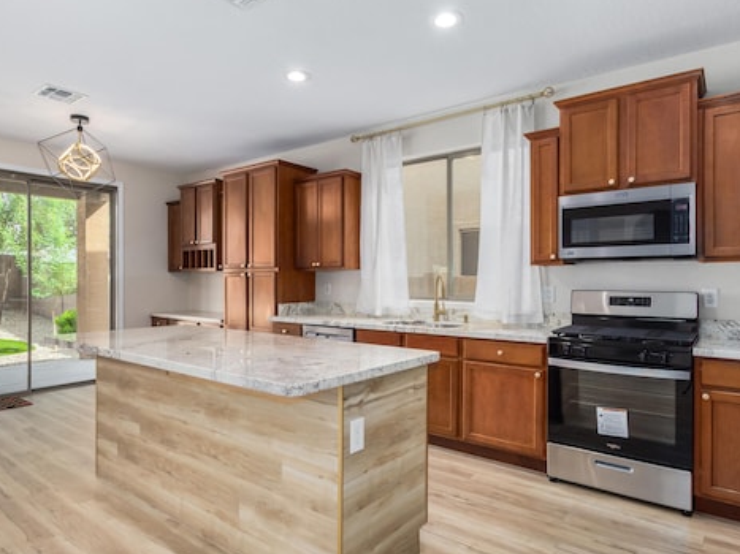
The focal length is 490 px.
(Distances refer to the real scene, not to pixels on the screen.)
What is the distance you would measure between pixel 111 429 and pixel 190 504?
85 centimetres

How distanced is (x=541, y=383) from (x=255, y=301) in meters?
3.00

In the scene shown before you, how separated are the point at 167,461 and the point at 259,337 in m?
0.80

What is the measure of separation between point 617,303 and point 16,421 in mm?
4958

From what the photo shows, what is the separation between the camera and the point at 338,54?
3.15m

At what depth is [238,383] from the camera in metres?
1.83

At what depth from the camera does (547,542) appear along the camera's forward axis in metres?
2.42

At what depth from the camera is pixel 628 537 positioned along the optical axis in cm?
248

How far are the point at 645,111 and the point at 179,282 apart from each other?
5752 mm

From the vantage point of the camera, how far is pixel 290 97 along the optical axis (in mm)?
3908

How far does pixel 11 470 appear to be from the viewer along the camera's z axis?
10.7ft

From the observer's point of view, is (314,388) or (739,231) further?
(739,231)

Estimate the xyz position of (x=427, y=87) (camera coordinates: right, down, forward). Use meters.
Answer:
(0.43, -1.44, 3.71)

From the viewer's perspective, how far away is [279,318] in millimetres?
4776

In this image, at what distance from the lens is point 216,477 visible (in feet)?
7.73

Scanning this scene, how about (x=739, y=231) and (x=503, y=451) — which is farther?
(x=503, y=451)

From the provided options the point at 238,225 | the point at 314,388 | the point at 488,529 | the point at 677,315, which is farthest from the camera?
the point at 238,225

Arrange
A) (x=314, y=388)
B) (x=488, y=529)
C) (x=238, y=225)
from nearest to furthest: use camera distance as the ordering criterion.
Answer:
1. (x=314, y=388)
2. (x=488, y=529)
3. (x=238, y=225)

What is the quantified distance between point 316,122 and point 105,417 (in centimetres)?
299

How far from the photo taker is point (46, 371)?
18.0 ft

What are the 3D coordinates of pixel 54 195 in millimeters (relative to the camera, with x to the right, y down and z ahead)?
(-3553, -923, 5524)

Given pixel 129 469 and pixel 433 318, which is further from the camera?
pixel 433 318

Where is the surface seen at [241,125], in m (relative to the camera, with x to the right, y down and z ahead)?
(-1.22, -1.44, 4.64)
